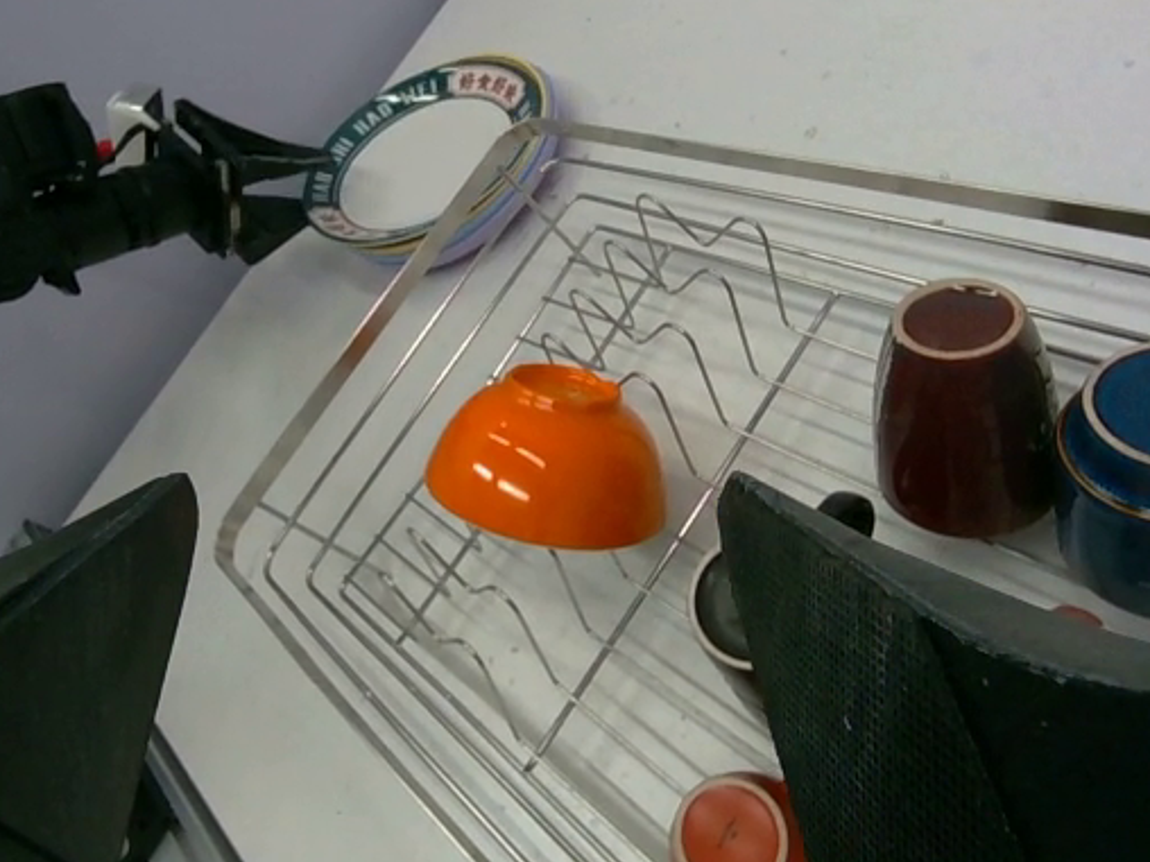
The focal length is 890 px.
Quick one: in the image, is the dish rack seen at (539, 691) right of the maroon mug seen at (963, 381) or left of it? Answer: left
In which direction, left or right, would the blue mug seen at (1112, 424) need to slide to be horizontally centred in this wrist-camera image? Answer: left
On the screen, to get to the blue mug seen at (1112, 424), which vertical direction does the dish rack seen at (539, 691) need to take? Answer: up
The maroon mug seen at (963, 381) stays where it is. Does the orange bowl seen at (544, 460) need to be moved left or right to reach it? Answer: right
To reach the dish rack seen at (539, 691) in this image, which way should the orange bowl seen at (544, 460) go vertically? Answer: down
